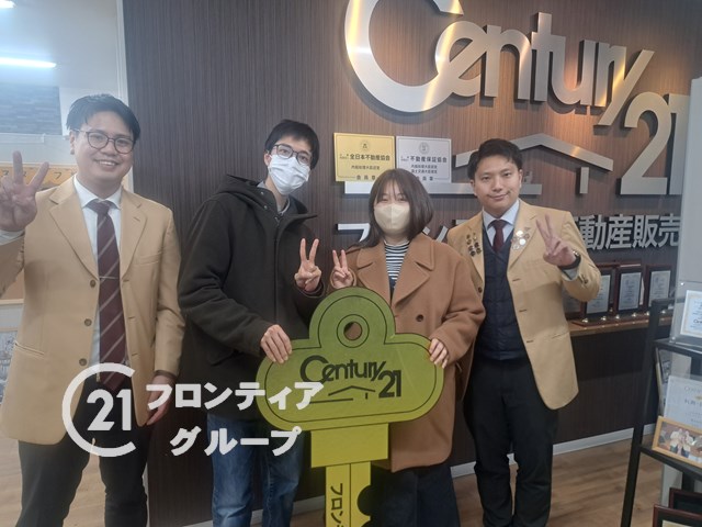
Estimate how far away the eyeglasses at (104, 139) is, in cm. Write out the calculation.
Endpoints: (77, 131), (133, 141)
Real span: about 16.2 cm
Span in the image = sqrt((133 - 77)^2 + (141 - 131)^2) = 57 px
Focal length: about 490 px
Depth = focal length * real span / span in the image = 490 * 16.2 / 57 = 139.3 cm
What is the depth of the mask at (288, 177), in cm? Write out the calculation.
Endpoints: (268, 173), (310, 173)
Real span: about 12.4 cm
Span in the image = 310 - 268 = 42 px
Depth = focal length * real span / span in the image = 490 * 12.4 / 42 = 144.7 cm
